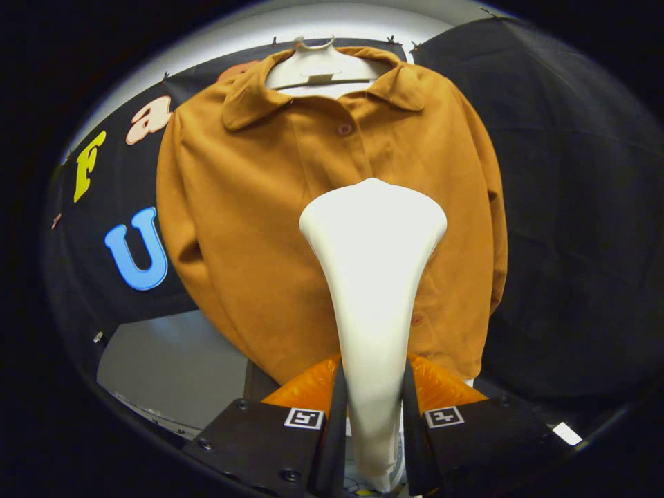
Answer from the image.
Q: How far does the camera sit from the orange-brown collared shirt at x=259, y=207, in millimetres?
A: Its depth is about 219 mm.
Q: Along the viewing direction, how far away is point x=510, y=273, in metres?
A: Around 0.572 m.
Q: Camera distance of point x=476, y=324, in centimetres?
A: Roughly 27.9 cm from the viewpoint.
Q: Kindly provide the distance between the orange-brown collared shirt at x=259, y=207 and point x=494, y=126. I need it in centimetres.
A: It comes to 80.2 cm.
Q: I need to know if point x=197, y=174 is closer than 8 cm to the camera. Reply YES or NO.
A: NO.
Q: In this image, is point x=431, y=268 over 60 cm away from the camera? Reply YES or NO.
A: NO.
